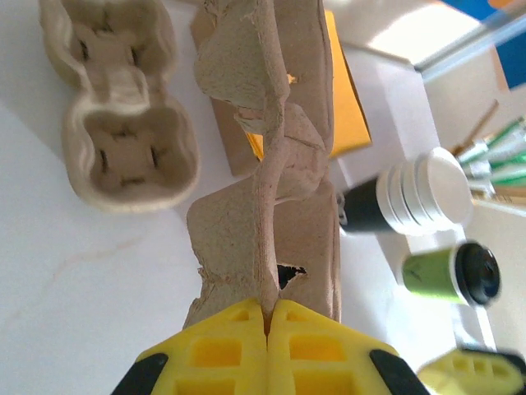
closest between the brown pulp cup carrier seen at (130, 147) and the green cup	the brown pulp cup carrier
breadth of the green cup	7.2 cm
range the brown pulp cup carrier seen at (130, 147) to the green cup seen at (461, 275)	42.9 cm
